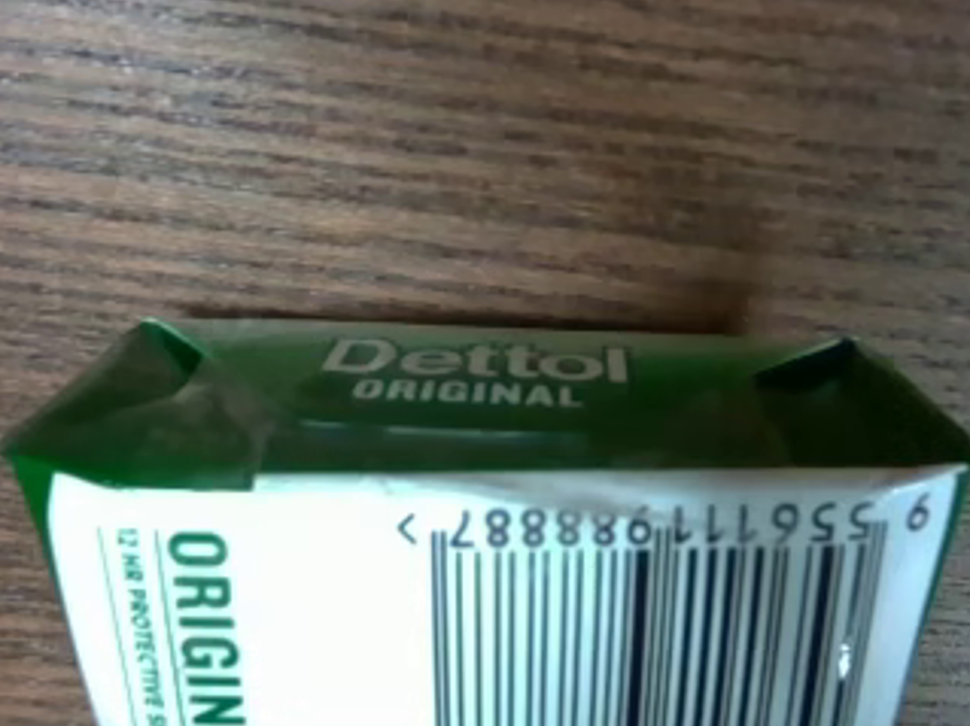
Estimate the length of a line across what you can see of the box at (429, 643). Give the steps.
Real size ≈ 4.7 cm
Edge pixels: (77, 643), (913, 643)
Apparent size = 913 - 77 = 836 px
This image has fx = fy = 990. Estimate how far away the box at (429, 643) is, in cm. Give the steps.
Depth = focal length · real size / apparent size = 990 · 4.7 / 836 = 5.6 cm
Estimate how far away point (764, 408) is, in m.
0.060
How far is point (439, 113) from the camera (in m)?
0.073
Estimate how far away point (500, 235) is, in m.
0.077
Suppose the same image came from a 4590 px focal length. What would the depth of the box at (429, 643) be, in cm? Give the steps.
Depth = focal length · real size / apparent size = 4590 · 4.7 / 836 = 25.8 cm
